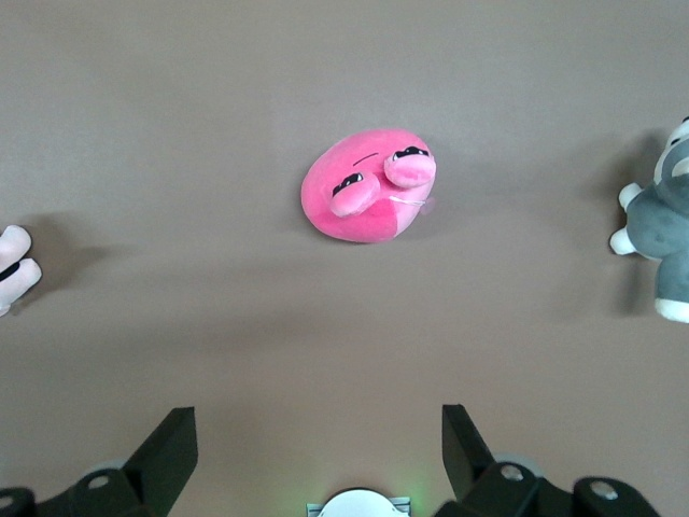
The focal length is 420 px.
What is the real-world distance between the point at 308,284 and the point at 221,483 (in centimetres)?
39.1

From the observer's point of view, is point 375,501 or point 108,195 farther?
point 375,501

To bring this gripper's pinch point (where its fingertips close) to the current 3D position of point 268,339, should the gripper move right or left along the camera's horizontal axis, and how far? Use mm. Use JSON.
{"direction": "left", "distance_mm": 118}

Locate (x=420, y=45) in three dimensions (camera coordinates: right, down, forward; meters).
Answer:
(0.109, -0.318, 0.615)

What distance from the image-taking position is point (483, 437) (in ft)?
2.370

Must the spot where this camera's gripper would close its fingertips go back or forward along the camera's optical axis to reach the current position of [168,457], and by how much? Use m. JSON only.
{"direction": "back", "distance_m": 0.039}

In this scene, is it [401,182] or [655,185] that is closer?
[401,182]

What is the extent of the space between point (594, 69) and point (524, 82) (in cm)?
10.7

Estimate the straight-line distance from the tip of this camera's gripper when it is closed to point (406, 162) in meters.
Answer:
0.349

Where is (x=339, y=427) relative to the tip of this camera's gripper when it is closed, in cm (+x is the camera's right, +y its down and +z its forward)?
(-0.2, 22.7, 55.1)

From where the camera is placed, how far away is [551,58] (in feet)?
2.034

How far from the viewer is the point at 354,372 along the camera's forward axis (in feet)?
2.291

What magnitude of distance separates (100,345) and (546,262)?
2.437ft

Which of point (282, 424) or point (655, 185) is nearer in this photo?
point (655, 185)

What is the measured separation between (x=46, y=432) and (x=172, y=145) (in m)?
0.536

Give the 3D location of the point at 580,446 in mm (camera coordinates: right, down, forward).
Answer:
(412, 329, 728)

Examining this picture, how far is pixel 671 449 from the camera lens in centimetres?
73.1

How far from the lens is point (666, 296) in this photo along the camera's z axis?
58.4 cm

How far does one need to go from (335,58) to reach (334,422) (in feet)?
1.923

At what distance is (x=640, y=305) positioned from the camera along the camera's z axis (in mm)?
687

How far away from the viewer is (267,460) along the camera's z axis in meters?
0.723

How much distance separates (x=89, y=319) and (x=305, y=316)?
0.352 metres

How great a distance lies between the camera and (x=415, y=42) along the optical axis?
614mm

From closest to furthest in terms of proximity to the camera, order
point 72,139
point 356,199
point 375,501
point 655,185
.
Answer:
1. point 356,199
2. point 655,185
3. point 72,139
4. point 375,501

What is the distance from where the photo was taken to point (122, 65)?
612 mm

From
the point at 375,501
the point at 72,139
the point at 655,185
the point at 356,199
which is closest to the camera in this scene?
the point at 356,199

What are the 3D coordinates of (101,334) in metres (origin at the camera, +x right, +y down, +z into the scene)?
(-0.403, 0.122, 0.680)
